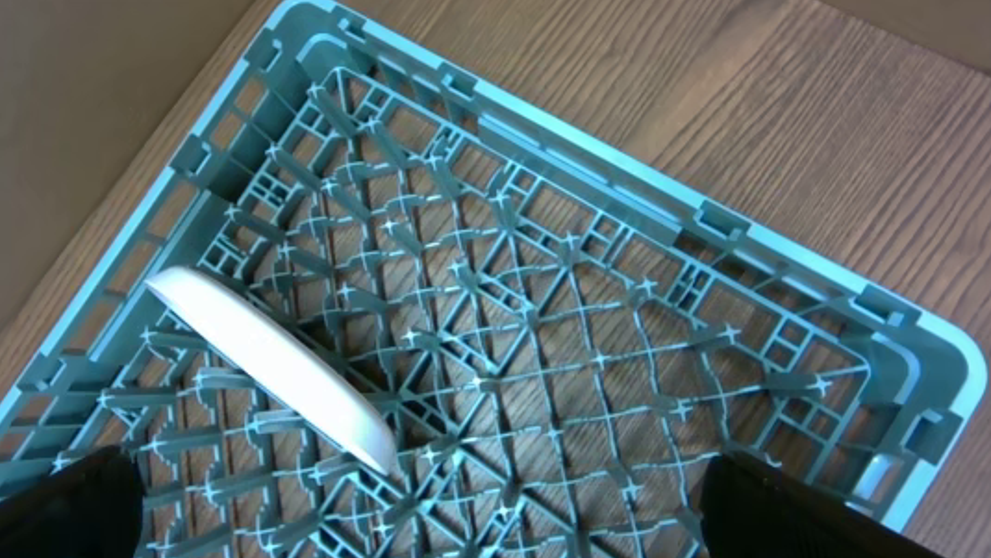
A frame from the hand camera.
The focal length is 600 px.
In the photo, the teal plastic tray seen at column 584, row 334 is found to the right of the gripper.
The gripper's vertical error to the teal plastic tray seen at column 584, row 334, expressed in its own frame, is 160 mm down.
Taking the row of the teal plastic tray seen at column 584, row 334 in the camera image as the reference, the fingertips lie below it.
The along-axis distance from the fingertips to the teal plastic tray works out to 306 mm.
